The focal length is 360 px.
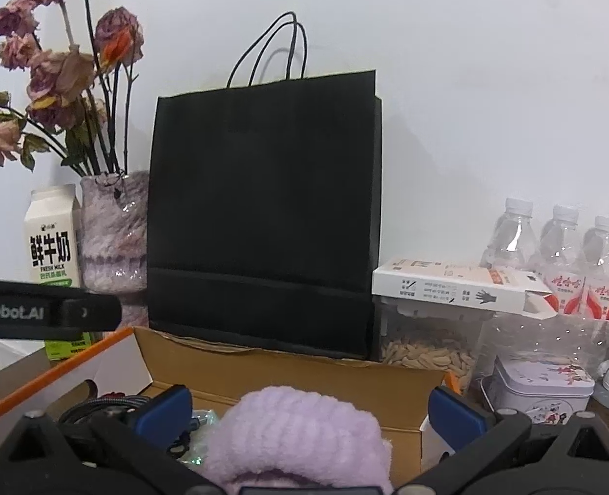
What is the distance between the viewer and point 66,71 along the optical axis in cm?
29.4

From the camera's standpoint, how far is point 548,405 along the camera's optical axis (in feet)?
0.86

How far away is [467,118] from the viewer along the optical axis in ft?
1.26

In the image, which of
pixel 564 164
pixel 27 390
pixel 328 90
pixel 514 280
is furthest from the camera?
pixel 564 164

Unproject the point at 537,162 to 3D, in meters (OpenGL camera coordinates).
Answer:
(0.278, 0.113, -0.366)

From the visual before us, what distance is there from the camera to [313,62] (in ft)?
1.39

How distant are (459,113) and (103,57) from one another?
378 mm

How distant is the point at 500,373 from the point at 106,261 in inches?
18.02

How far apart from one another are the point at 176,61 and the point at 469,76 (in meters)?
0.41

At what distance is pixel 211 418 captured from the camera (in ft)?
0.77

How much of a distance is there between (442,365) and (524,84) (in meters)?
0.35

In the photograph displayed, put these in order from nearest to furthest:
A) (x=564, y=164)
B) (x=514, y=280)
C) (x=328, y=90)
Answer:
(x=514, y=280) < (x=328, y=90) < (x=564, y=164)

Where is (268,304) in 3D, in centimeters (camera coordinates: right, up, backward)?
(-3.5, -5.6, -35.6)

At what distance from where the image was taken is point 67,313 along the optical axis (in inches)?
4.87

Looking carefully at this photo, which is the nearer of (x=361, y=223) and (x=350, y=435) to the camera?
(x=350, y=435)

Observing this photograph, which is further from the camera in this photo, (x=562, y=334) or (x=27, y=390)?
(x=562, y=334)

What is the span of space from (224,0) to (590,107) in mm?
519

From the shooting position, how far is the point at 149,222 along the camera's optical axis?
392 millimetres

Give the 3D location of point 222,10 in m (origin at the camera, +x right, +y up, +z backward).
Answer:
(-0.120, 0.355, -0.445)

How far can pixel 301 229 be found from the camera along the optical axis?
0.34 m

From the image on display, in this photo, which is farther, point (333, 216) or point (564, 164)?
point (564, 164)

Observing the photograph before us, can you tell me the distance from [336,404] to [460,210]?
320 millimetres

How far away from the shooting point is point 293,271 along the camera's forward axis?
344 mm
